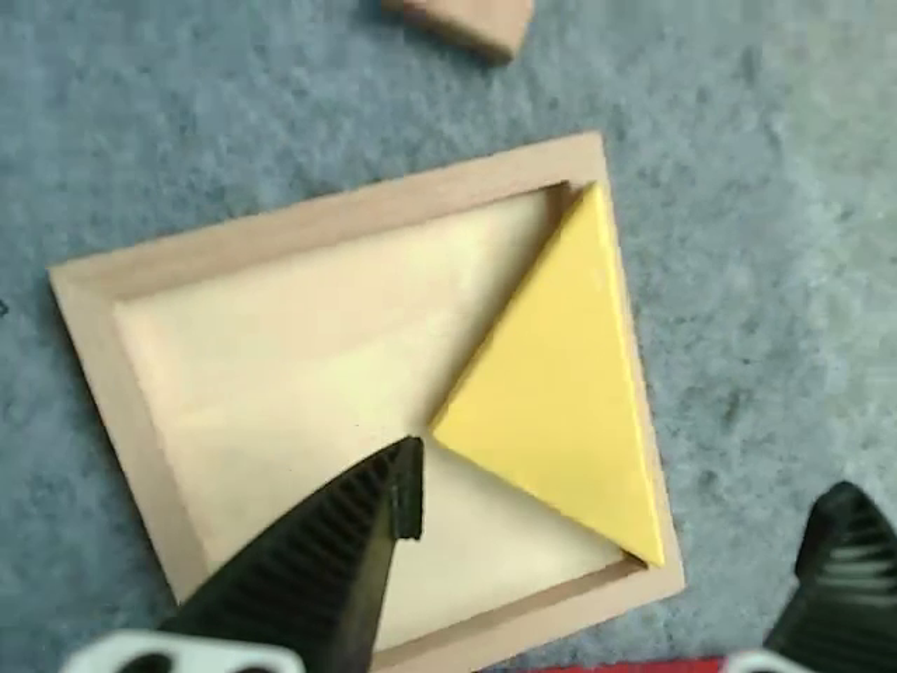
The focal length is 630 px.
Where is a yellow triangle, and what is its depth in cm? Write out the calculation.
Location: (568, 380)
Edge pixels: (446, 402), (634, 374)
Apparent span = √((634 - 446)² + (402 - 374)²) = 190 px
True span ≈ 4.6 cm
Distance from the camera = focal length · true span / apparent span = 630 · 4.6 / 190 = 15.3 cm
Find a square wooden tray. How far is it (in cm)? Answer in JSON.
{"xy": [98, 338], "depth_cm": 13.2}
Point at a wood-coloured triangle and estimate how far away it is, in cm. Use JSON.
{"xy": [463, 21], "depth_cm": 13.3}
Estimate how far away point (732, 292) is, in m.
0.168
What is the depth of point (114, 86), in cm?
13.2
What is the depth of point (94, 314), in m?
0.131
